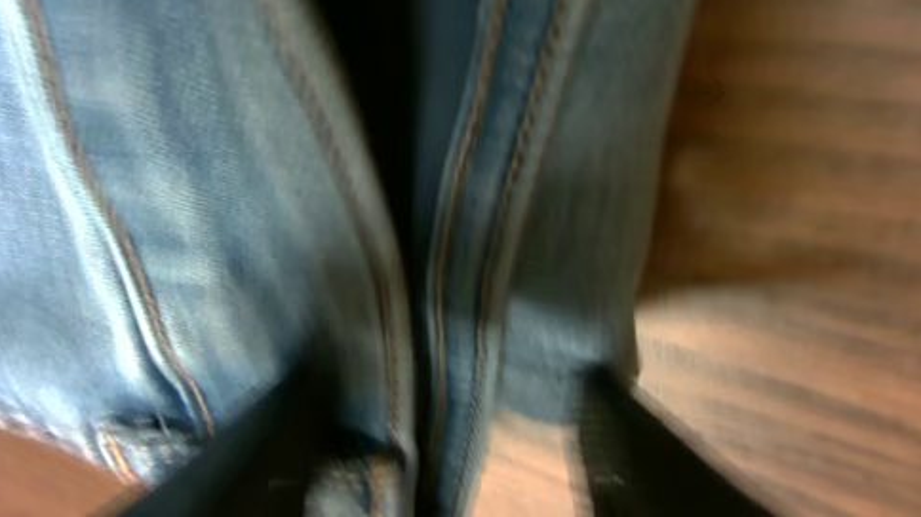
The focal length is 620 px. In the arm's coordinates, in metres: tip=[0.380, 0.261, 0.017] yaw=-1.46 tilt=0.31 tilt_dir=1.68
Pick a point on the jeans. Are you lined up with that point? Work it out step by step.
Jeans: at (122, 225)
Going straight down, the gripper lands at: (462, 356)
Offset right in the image ≈ -0.075 m
Offset up in the image ≈ 0.008 m
Image right, in the arm's axes = (cos(yaw), sin(yaw)) = (cos(-1.46), sin(-1.46)) = (0.111, -0.994)
Image up, in the arm's axes = (-sin(yaw), cos(yaw)) = (0.994, 0.111)
Move = offset right · image right + offset up · image up = -0.075 · (0.111, -0.994) + 0.008 · (0.994, 0.111) = (0.000, 0.075) m
New position = tip + move = (0.380, 0.261) + (0.000, 0.075) = (0.380, 0.336) m
Distance to move = √(0.000² + 0.075²) = 0.075 m
Lined up (within 0.02 m)? 0.075 ≥ 0.02, so no
